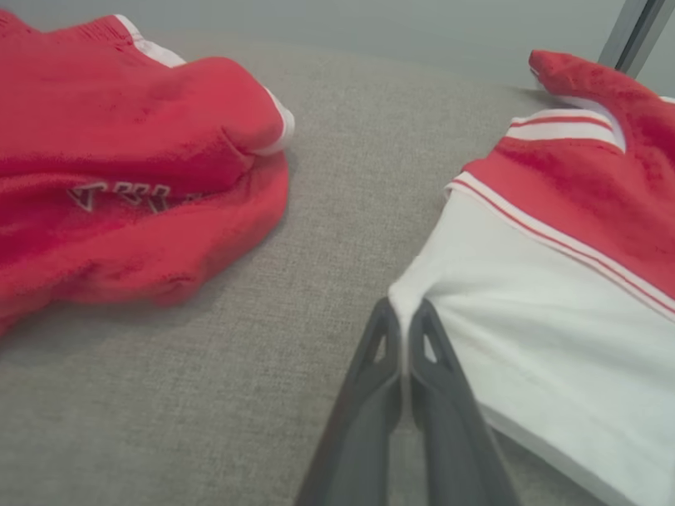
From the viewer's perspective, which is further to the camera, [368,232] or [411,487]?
[368,232]

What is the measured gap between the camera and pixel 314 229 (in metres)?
0.177

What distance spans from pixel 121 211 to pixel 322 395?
3.50 inches

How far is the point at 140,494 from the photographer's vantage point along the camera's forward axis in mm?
116

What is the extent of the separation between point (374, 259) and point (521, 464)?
0.291 ft

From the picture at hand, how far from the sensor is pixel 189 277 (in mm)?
138

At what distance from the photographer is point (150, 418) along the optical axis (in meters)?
0.128

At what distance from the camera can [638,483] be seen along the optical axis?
10.0 centimetres

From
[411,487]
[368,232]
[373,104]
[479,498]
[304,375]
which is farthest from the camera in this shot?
[373,104]

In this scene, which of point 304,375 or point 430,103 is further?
point 430,103

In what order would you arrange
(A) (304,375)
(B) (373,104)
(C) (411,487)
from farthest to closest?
(B) (373,104)
(A) (304,375)
(C) (411,487)

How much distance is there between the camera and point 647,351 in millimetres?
116

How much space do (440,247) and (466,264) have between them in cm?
1.2

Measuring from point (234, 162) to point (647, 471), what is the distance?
6.56 inches

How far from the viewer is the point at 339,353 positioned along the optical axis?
0.139 meters

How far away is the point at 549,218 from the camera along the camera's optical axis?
0.549ft

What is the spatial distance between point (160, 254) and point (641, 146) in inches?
9.42

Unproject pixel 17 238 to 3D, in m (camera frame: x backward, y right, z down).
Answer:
(-0.128, -0.088, -0.004)

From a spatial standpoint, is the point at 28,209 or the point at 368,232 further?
the point at 368,232

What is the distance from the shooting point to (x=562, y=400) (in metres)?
0.113

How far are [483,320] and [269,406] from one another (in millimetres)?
70

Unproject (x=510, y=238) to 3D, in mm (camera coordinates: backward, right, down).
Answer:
(-153, 68, -6)

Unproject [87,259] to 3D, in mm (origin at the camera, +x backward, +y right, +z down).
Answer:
(-127, -69, 2)
